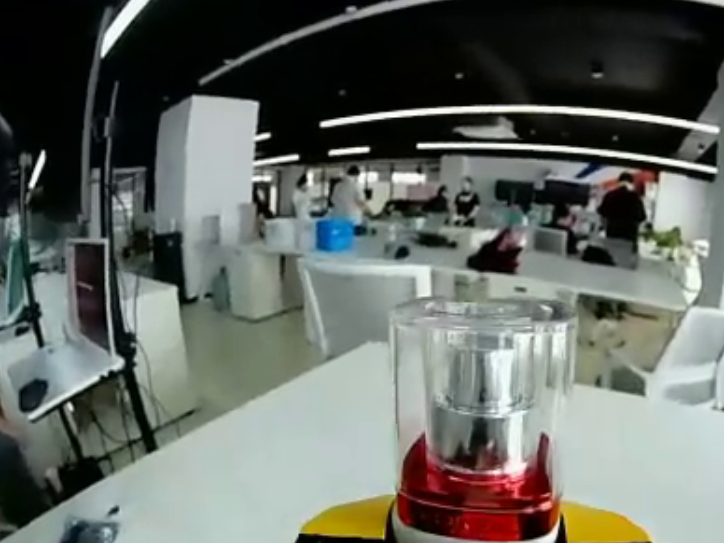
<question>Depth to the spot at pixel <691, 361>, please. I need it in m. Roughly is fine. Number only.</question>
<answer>1.1</answer>
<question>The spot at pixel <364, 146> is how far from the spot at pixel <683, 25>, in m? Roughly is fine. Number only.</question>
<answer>4.6</answer>
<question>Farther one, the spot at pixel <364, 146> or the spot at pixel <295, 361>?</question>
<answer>spot at pixel <364, 146></answer>
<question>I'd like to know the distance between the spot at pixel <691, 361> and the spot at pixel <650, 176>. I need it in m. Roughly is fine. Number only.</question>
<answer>4.3</answer>
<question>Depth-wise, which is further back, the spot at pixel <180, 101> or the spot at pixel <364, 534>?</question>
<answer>spot at pixel <180, 101></answer>
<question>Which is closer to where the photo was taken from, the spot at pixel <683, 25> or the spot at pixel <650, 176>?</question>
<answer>spot at pixel <683, 25></answer>
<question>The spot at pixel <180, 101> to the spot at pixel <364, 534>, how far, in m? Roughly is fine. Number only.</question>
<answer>5.2</answer>
